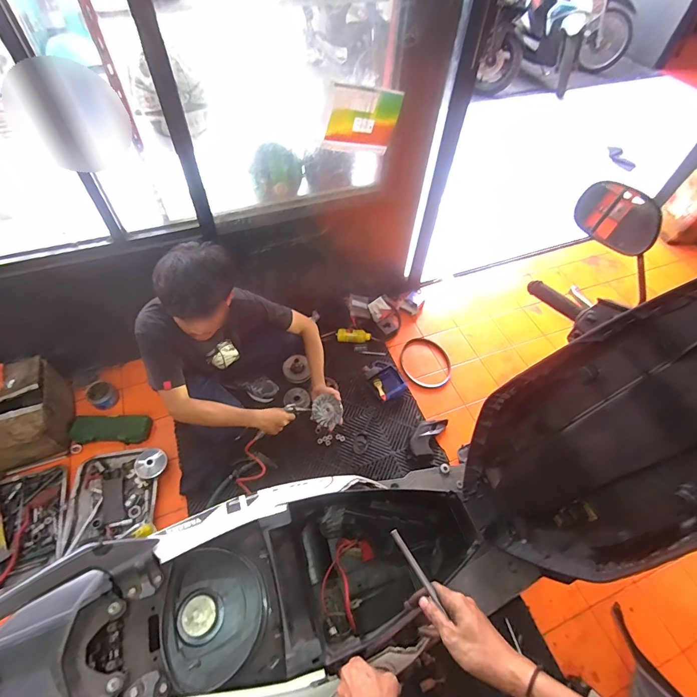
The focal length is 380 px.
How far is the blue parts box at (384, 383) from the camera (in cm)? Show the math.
Endpoints: (374, 365), (395, 399)
Real size ≈ 17.6 cm
Apparent size = √((395 - 374)² + (399 - 365)²) = 40 px
Depth = focal length × real size / apparent size = 380 × 17.6 / 40 = 167.2 cm
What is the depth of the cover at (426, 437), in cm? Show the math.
Endpoints: (434, 420), (416, 457)
Real size ≈ 16.6 cm
Apparent size = √((434 - 416)² + (457 - 420)²) = 41 px
Depth = focal length × real size / apparent size = 380 × 16.6 / 41 = 153.9 cm
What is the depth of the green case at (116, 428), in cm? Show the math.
Endpoints: (69, 431), (151, 430)
Real size ≈ 33.1 cm
Apparent size = √((151 - 69)² + (431 - 430)²) = 82 px
Depth = focal length × real size / apparent size = 380 × 33.1 / 82 = 153.4 cm
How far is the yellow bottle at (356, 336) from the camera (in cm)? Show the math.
Endpoints: (336, 335), (371, 337)
Real size ≈ 17.0 cm
Apparent size = √((371 - 336)² + (337 - 335)²) = 35 px
Depth = focal length × real size / apparent size = 380 × 17.0 / 35 = 184.6 cm
